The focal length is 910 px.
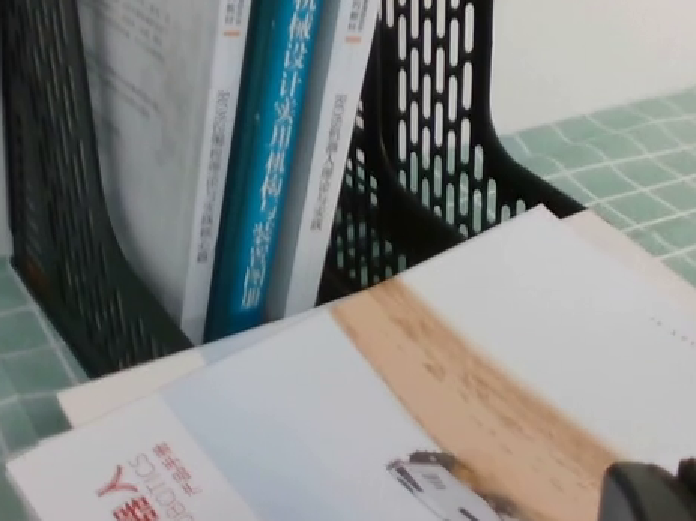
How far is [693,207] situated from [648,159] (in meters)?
0.085

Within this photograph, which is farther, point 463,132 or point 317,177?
point 463,132

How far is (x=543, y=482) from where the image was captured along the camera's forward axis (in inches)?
14.32

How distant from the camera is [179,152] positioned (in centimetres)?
37.5

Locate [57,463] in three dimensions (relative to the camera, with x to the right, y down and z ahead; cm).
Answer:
(-10.2, 7.1, 31.7)

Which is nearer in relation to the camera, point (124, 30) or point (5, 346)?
point (124, 30)

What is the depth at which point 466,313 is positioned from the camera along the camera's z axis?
1.409ft

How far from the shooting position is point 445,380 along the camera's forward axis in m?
0.393

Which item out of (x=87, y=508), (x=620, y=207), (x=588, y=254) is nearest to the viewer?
(x=87, y=508)

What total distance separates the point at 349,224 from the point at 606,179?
31.0cm

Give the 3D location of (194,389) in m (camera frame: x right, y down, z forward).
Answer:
(-0.060, 0.051, 0.357)

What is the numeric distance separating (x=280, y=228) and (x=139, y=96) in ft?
0.270

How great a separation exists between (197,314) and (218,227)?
4.7 centimetres

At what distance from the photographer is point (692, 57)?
95.7 centimetres

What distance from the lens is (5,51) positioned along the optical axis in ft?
1.677

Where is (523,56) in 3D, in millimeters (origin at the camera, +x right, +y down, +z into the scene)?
(150, -175, 798)

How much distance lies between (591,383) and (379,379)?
98 mm

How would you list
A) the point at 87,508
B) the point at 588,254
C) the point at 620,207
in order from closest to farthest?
the point at 87,508 → the point at 588,254 → the point at 620,207

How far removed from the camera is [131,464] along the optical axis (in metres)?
0.323

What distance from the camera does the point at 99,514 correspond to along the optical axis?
305 mm

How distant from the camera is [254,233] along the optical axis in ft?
1.304

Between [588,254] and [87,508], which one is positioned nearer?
[87,508]

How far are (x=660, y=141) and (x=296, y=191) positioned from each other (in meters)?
0.612
